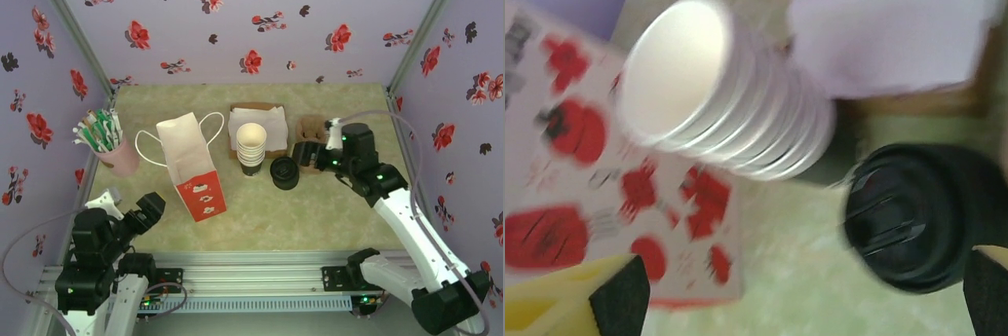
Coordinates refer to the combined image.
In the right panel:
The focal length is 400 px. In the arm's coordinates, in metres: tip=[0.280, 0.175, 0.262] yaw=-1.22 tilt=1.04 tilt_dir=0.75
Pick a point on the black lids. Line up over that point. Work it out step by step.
Black lids: pixel (928, 214)
Where the gripper would land: (1003, 299)
Gap right in the image: about -0.010 m
Gap up in the image: about 0.040 m
Image right, in the arm's axes = (cos(yaw), sin(yaw)) = (cos(-1.22), sin(-1.22)) = (0.344, -0.939)
Image up, in the arm's axes = (-sin(yaw), cos(yaw)) = (0.939, 0.344)
Move = gap right * image right + gap up * image up = -0.010 * (0.344, -0.939) + 0.040 * (0.939, 0.344) = (0.034, 0.023) m
Goal = tip + move = (0.280, 0.175) + (0.034, 0.023) = (0.314, 0.198) m
Distance to move = sqrt(0.034^2 + 0.023^2) = 0.041 m
Lined up to begin with (within 0.02 m)? 0.041 >= 0.02, so no
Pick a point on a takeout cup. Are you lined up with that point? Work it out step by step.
Takeout cup: pixel (678, 70)
Where the gripper would land: (1003, 299)
Gap right in the image: about -0.127 m
Gap up in the image: about 0.132 m
Image right, in the arm's axes = (cos(yaw), sin(yaw)) = (cos(-1.22), sin(-1.22)) = (0.344, -0.939)
Image up, in the arm's axes = (-sin(yaw), cos(yaw)) = (0.939, 0.344)
Move = gap right * image right + gap up * image up = -0.127 * (0.344, -0.939) + 0.132 * (0.939, 0.344) = (0.080, 0.165) m
Goal = tip + move = (0.280, 0.175) + (0.080, 0.165) = (0.360, 0.340) m
Distance to move = sqrt(0.080^2 + 0.165^2) = 0.183 m
Lined up (within 0.02 m)? 0.183 >= 0.02, so no
